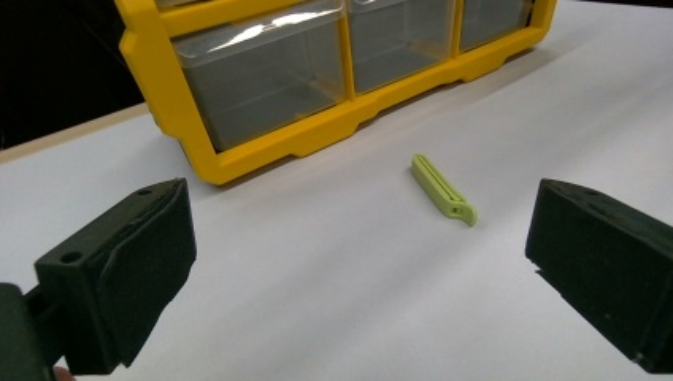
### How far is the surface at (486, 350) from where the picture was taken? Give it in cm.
14.7 centimeters

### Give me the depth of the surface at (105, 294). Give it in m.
0.061 meters

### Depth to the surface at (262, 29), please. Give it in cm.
21.1 centimeters

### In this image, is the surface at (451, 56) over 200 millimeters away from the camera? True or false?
True

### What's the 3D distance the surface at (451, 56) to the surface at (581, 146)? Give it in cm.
14.4 centimeters

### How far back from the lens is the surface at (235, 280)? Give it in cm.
19.1 centimeters

